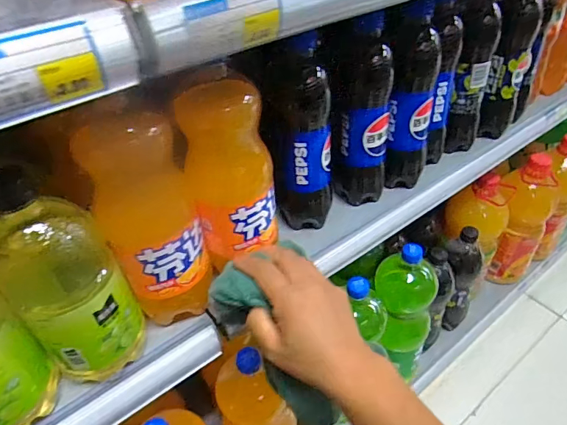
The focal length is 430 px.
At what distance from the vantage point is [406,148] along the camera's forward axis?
1.817 ft

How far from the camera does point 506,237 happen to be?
85.9cm

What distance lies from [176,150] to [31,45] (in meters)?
0.17

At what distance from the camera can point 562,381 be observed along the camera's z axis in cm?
99.8

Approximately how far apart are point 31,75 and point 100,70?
33 mm

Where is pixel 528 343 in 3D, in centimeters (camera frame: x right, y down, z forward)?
(59.6, 31.9, 102.6)

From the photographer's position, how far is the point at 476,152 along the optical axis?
63.6cm

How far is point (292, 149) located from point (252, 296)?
0.16 meters

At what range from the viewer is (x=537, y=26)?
548mm

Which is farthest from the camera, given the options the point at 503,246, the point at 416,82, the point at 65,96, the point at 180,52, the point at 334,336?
the point at 503,246

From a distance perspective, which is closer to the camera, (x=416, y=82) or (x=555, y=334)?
(x=416, y=82)

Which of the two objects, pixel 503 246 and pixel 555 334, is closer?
pixel 503 246

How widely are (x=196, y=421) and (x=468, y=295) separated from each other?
55.5 cm

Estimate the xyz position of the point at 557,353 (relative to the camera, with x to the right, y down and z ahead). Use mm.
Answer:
(659, 339, 1014)

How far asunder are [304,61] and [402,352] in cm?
50.9

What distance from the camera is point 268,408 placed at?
0.54 meters

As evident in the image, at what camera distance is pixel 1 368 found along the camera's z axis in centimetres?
31.2

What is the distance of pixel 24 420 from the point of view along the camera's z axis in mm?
348

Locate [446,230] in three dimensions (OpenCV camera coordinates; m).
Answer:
(0.319, 0.035, 0.828)

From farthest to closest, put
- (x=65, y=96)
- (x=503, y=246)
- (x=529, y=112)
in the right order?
(x=503, y=246) > (x=529, y=112) > (x=65, y=96)

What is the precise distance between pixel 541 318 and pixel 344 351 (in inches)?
35.93

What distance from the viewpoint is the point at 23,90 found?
21.2 cm

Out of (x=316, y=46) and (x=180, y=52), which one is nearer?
(x=180, y=52)
